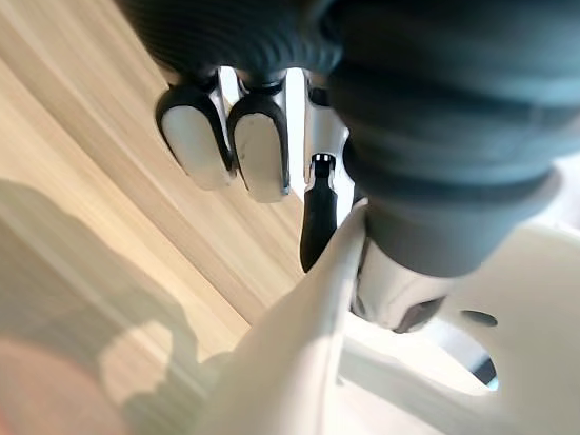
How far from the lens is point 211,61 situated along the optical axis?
73 millimetres

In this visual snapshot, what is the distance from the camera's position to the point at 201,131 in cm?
9.4

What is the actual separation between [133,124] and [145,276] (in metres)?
0.067

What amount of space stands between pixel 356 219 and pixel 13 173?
0.428ft

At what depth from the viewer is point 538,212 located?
5.9 centimetres

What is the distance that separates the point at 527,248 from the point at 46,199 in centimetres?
17.4

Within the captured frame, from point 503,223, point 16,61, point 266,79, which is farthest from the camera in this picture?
point 16,61

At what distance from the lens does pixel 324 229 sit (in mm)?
113

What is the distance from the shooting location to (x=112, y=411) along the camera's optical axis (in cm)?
13.9

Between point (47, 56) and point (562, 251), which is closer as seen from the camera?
point (562, 251)

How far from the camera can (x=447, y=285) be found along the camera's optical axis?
0.080m

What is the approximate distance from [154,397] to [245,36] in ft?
0.513

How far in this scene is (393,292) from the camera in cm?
8.5

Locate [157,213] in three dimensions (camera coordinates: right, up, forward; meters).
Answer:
(-0.060, 0.002, 0.144)

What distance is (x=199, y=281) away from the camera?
6.13 inches

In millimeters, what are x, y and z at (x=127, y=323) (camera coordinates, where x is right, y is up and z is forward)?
(-73, -48, 142)

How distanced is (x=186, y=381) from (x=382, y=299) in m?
0.116

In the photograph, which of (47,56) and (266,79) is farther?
(47,56)

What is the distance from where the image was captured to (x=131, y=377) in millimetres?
143

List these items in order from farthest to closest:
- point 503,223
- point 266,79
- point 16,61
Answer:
point 16,61 > point 266,79 > point 503,223

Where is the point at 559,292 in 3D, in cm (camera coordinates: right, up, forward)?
(8.9, -2.5, 10.5)

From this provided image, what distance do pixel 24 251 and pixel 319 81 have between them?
0.129 m
